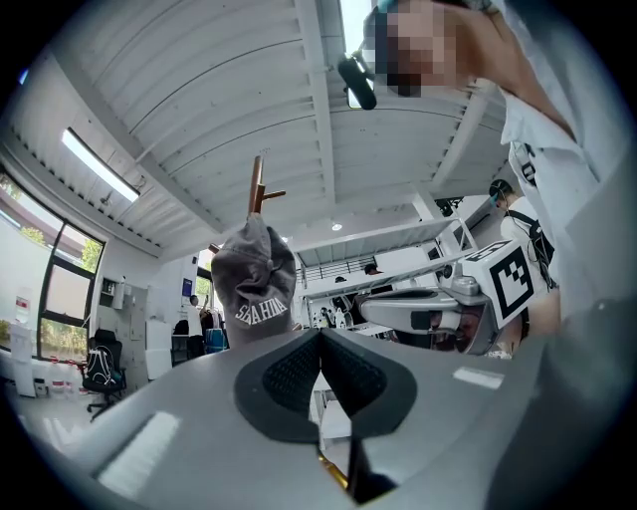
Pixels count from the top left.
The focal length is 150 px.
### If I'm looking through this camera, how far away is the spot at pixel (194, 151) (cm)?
117.1 cm

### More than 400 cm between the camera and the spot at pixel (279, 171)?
no

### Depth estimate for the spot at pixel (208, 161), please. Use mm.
1341 mm

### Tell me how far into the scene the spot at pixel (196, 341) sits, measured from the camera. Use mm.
2657 mm

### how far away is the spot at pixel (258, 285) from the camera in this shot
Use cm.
20.5 cm

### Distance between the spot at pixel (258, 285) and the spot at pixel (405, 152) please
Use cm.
244.0 cm

